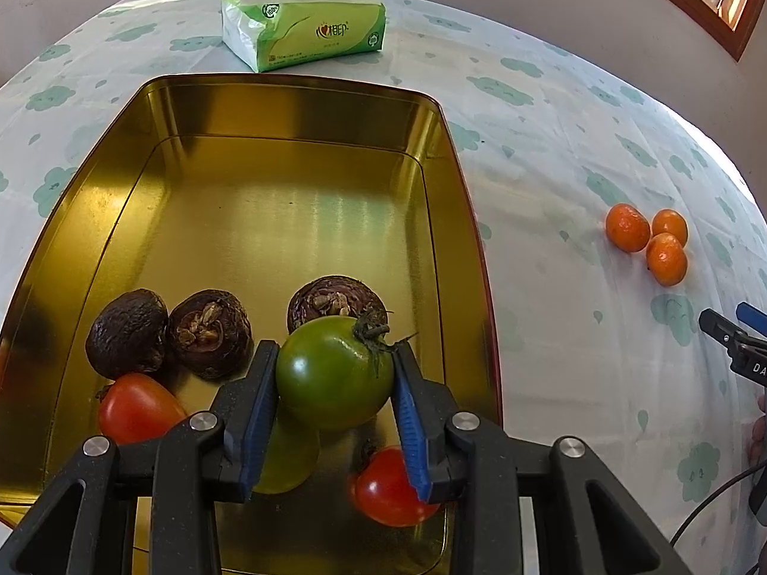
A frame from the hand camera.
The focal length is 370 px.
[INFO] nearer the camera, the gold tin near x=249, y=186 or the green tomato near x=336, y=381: the green tomato
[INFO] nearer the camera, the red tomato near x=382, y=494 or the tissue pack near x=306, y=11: the red tomato
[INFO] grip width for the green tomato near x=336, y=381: 34 mm
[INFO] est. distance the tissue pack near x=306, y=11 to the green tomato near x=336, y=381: 288 mm
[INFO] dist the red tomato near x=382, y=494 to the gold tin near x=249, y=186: 171 mm
